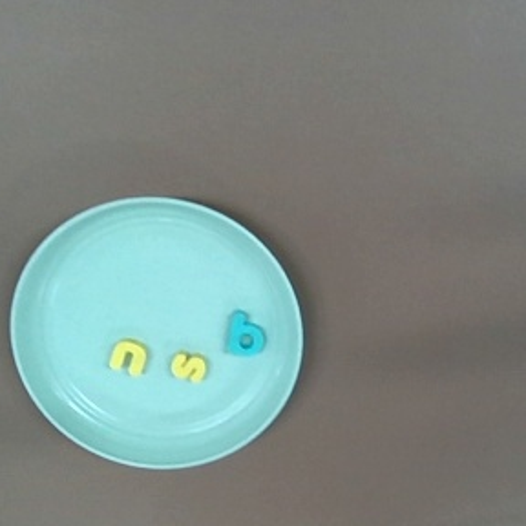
Input: Give me the range from the camera to the blue plate.
Output: 0.505 m
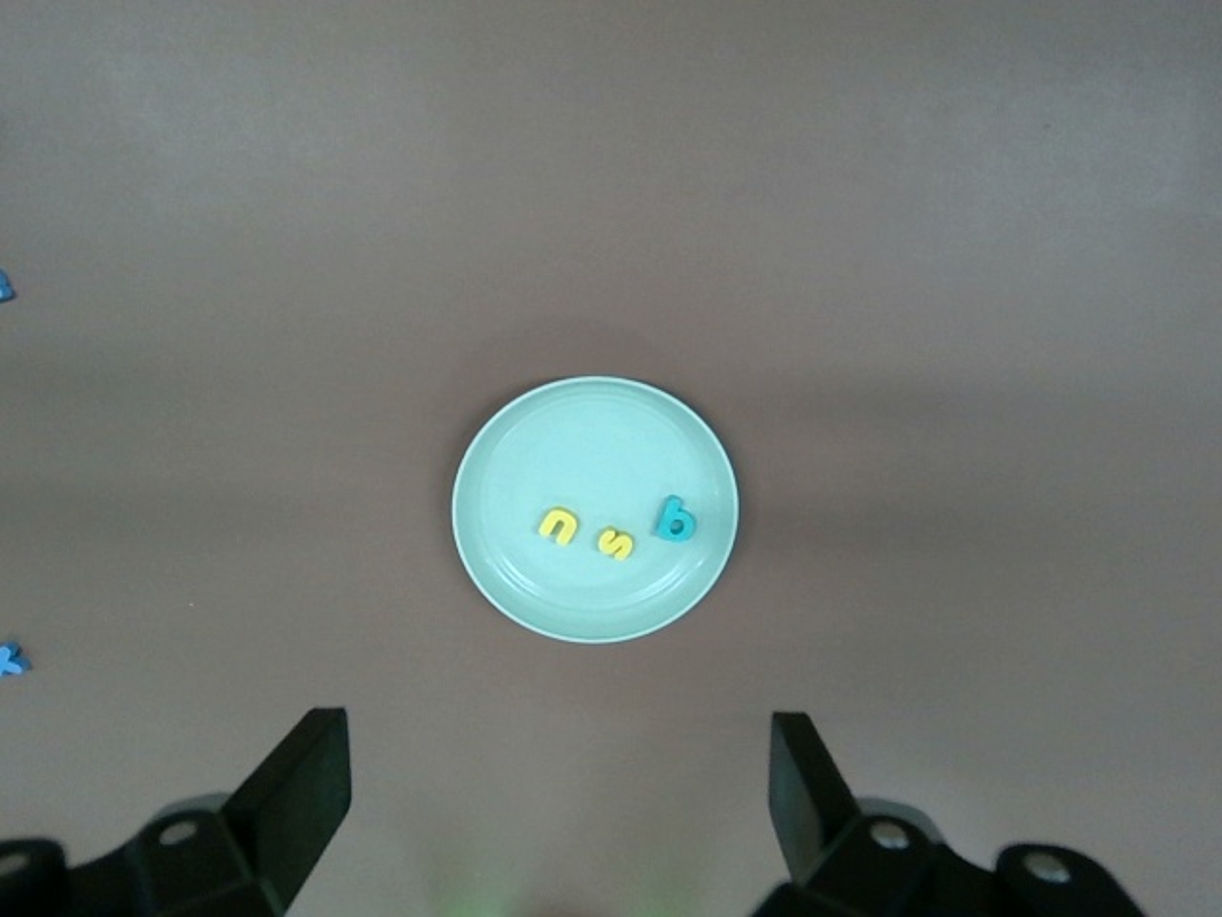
Input: Give me the range from the camera to the blue plate.
Output: 0.526 m
